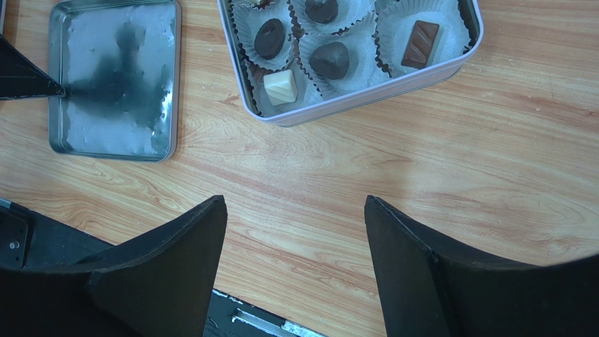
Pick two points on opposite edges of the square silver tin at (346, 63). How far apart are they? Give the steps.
Actual span ~ 17.8 cm
Opposite edges: (232, 63), (463, 63)
Apparent span = 463 - 232 = 231 px
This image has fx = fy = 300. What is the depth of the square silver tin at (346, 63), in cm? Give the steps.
Depth = focal length * actual span / apparent span = 300 * 17.8 / 231 = 23.1 cm
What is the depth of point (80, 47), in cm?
37.2
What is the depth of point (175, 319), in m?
0.088
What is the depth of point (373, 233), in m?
0.129
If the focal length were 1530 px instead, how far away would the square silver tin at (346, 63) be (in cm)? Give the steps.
Depth = focal length * actual span / apparent span = 1530 * 17.8 / 231 = 117.9 cm
